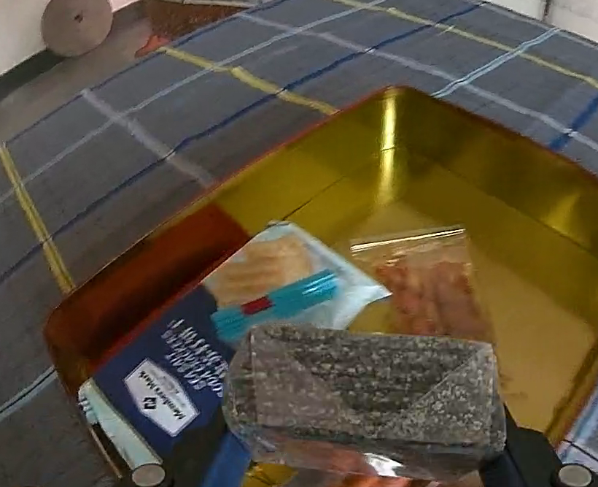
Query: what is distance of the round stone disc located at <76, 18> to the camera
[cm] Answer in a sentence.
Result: The camera sees the round stone disc located at <76, 18> at a depth of 227.6 centimeters.
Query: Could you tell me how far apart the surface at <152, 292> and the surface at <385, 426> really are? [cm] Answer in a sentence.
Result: The surface at <152, 292> and the surface at <385, 426> sit about 15.4 centimeters from each other.
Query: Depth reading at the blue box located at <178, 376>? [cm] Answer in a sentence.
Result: The distance from the camera to the blue box located at <178, 376> is 15.2 centimeters.
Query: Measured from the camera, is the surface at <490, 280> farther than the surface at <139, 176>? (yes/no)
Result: no
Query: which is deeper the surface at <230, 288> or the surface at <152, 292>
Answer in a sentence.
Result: Looking at the surface at <230, 288> and the surface at <152, 292>, the one further back is the surface at <152, 292>.
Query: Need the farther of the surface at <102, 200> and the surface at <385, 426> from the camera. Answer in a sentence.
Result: Between the surface at <102, 200> and the surface at <385, 426>, the one lying at greater depth is the surface at <102, 200>.
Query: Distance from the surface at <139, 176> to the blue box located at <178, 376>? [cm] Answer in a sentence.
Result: The straight-line distance between the blue box located at <178, 376> and the surface at <139, 176> is 19.5 centimeters.
